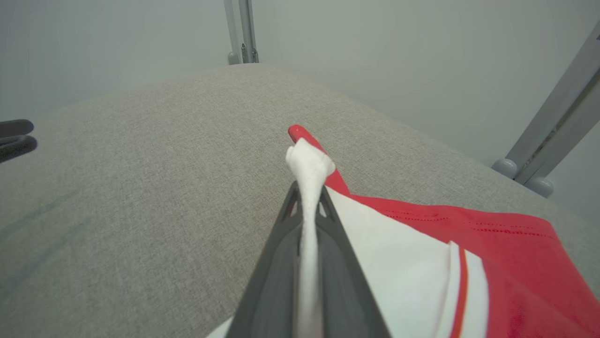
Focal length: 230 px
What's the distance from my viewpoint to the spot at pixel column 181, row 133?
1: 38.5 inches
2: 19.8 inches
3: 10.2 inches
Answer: 3
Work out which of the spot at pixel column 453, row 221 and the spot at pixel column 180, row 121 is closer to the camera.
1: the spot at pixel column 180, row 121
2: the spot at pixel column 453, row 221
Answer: 2
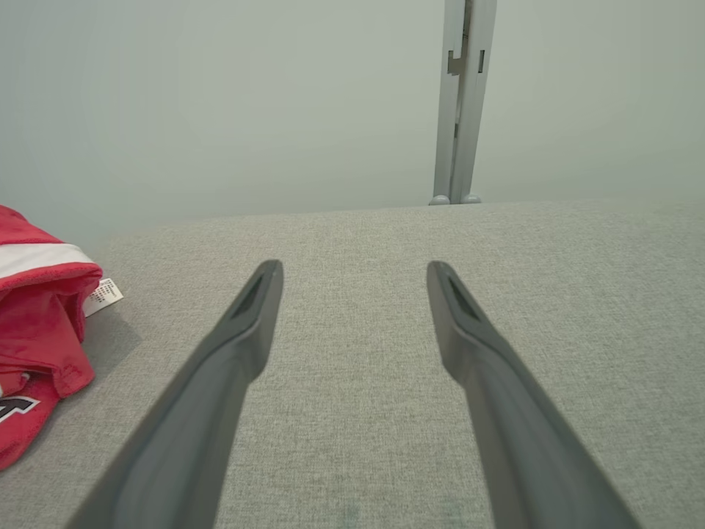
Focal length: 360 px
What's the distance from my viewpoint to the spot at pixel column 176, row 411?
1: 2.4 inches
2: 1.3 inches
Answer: 1
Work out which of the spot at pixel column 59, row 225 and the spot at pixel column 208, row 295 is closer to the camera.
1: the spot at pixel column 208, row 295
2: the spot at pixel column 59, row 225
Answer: 1
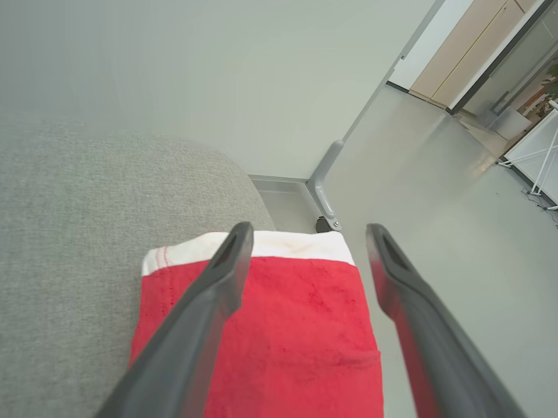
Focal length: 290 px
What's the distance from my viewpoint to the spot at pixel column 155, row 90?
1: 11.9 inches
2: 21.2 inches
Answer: 2
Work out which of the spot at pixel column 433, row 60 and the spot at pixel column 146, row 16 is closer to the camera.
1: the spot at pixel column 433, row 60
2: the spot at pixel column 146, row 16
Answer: 2
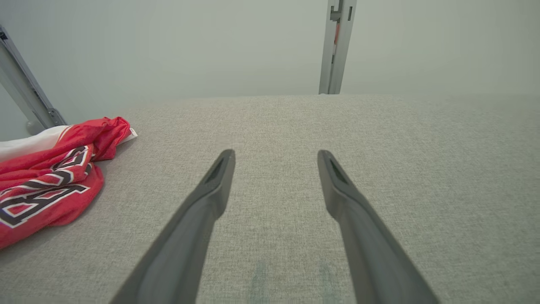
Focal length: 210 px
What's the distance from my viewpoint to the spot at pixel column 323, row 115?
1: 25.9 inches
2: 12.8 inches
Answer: 2
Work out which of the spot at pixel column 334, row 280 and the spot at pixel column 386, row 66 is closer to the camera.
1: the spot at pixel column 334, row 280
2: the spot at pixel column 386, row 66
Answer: 1
